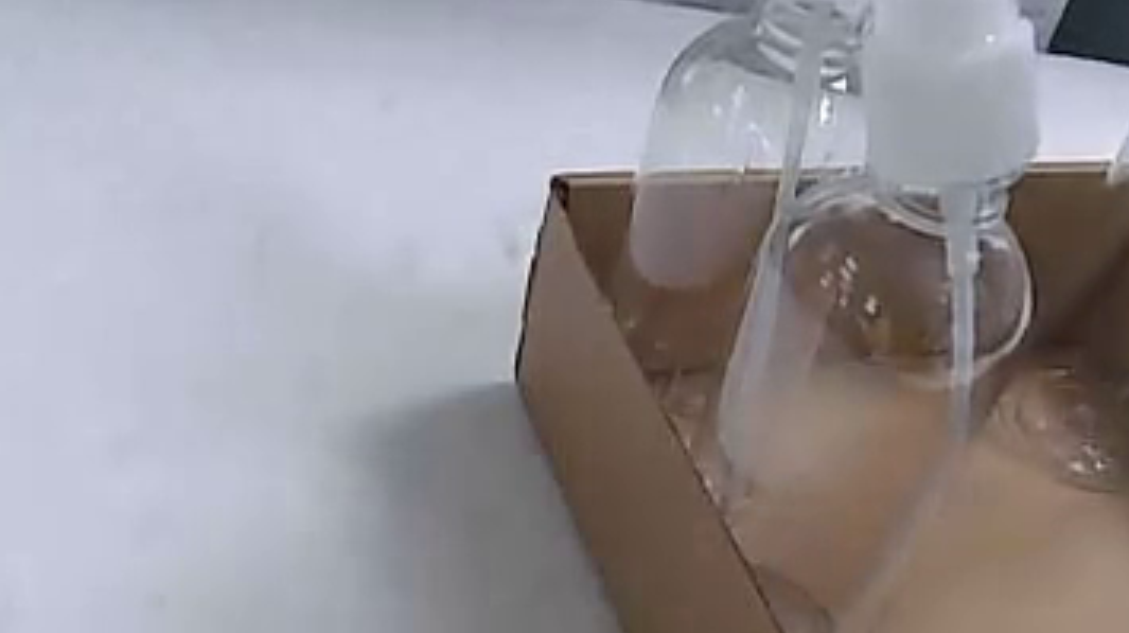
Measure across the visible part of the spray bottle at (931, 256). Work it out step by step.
True size ~ 3.8 cm
Edges: (779, 215), (1028, 283)
Apparent size = sqrt((1028 - 779)**2 + (283 - 215)**2) = 258 px
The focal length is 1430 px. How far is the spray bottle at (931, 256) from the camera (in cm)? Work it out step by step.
Depth = focal length * true size / apparent size = 1430 * 3.8 / 258 = 21.1 cm
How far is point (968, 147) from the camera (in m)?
0.194
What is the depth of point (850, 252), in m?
0.211
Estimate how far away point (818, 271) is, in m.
0.214
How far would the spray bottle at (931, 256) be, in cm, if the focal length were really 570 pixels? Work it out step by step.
Depth = focal length * true size / apparent size = 570 * 3.8 / 258 = 8.4 cm
